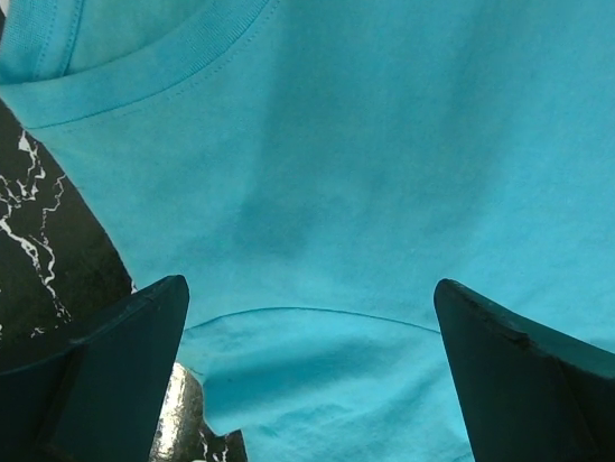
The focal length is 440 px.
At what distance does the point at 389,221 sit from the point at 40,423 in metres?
0.144

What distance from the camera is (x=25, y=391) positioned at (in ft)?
0.224

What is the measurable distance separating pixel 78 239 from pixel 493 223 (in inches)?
7.38

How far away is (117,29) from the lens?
0.167m

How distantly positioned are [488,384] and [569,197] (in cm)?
10.6

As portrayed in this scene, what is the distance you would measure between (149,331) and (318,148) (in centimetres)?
9.7

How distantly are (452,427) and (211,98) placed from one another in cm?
20.1

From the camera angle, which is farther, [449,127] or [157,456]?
[157,456]

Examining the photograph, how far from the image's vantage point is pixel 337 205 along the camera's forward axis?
0.610 ft

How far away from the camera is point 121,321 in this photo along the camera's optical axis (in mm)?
102

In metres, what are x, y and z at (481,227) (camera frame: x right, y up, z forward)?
(0.074, 0.002, 0.183)

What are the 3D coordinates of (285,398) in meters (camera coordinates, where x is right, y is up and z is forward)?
(-0.011, -0.085, 0.220)

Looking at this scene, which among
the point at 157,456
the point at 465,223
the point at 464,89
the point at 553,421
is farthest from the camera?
the point at 157,456

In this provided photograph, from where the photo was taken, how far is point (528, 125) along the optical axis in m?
0.166

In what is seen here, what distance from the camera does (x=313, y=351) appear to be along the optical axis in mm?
214

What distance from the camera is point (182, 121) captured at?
17.7cm

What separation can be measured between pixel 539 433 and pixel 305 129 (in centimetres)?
13.0

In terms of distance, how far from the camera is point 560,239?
18.2 cm

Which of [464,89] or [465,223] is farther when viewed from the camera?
[465,223]

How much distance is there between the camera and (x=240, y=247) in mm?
196

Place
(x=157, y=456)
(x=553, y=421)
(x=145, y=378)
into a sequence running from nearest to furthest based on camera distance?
(x=553, y=421)
(x=145, y=378)
(x=157, y=456)

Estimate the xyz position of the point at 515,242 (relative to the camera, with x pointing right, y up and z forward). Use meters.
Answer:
(0.089, -0.005, 0.185)

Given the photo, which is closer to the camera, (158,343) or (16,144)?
(158,343)
